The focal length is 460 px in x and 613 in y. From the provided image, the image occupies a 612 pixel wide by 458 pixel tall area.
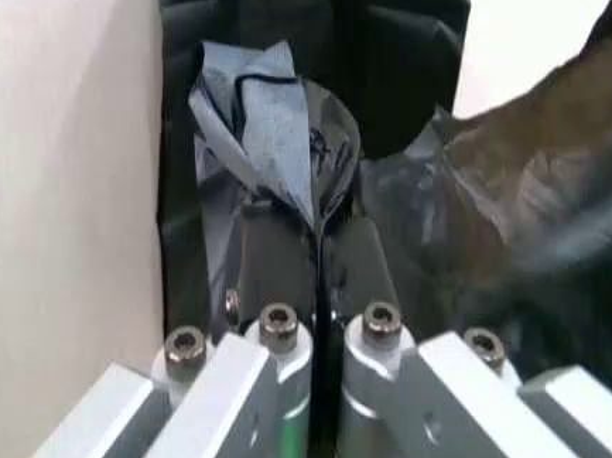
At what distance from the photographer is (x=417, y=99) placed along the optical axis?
1.361 ft

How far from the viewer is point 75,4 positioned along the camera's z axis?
1.060 ft

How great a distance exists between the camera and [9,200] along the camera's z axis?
342 millimetres

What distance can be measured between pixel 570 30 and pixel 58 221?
1.925 feet

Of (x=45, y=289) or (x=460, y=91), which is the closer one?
(x=45, y=289)

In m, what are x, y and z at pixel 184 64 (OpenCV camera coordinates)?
(-0.086, -0.087, 0.314)

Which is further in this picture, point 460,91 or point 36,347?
point 460,91

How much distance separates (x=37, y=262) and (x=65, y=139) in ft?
0.280

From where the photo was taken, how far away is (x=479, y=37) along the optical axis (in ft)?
1.681

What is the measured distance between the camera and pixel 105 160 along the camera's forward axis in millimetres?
369

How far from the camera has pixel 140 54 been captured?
1.177ft

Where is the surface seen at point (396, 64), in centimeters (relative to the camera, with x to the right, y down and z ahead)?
(7.8, -10.7, 40.3)

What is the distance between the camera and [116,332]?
1.386 feet

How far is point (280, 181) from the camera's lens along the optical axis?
0.117 metres

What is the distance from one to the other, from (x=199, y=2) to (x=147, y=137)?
0.361ft

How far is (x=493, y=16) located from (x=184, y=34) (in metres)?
0.358

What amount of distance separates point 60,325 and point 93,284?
0.134ft

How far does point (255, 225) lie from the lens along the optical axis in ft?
0.378

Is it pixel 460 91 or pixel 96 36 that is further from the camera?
pixel 460 91

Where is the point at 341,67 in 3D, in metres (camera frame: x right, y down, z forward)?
(0.031, -0.107, 0.408)

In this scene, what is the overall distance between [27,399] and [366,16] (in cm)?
39.7
